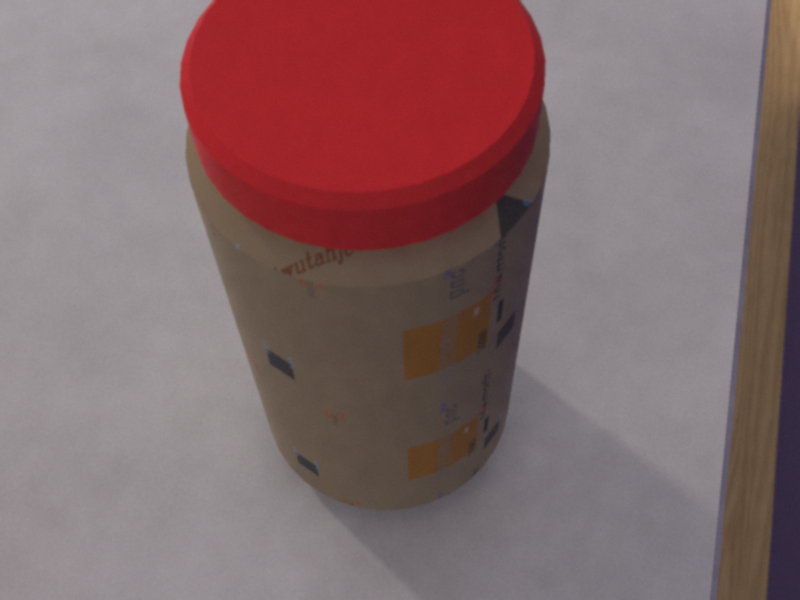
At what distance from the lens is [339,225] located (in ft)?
0.52

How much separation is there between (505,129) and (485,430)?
10.6 cm

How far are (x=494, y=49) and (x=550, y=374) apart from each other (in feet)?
0.46

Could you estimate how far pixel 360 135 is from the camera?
6.34 inches

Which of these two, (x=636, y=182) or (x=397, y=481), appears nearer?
(x=397, y=481)

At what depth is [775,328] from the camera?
47.69 inches

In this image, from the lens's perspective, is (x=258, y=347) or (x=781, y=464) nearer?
(x=258, y=347)

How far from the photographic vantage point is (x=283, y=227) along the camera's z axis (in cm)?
16.5

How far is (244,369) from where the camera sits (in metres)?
0.29

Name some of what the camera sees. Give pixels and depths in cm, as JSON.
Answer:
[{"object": "jar", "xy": [373, 224], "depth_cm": 15.9}]

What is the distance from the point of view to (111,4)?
1.217 feet

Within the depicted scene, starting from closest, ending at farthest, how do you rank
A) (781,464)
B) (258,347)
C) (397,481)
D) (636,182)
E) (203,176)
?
1. (203,176)
2. (258,347)
3. (397,481)
4. (636,182)
5. (781,464)

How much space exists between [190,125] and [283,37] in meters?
0.02

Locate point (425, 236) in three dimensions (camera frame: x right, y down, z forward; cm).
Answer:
(0.4, -1.0, 16.5)

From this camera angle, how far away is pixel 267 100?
0.17m

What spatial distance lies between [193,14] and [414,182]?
240 mm

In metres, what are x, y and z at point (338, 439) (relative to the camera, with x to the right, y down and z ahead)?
(-0.014, 0.031, 0.229)

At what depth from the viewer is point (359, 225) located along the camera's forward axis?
15.9 cm
